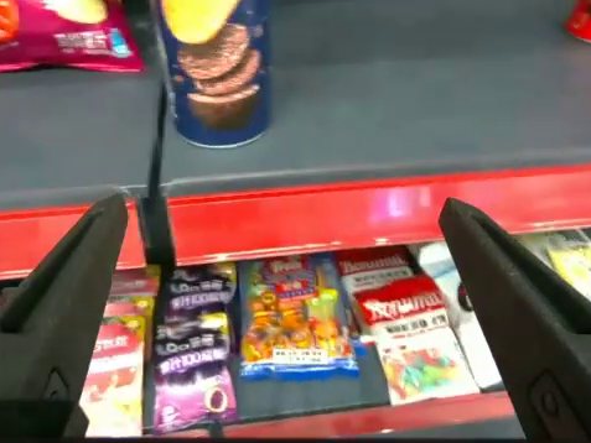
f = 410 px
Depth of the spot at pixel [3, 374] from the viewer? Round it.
Around 6 centimeters.
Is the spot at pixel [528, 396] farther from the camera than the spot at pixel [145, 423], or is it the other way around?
The spot at pixel [145, 423].
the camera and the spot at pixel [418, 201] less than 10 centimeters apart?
No.
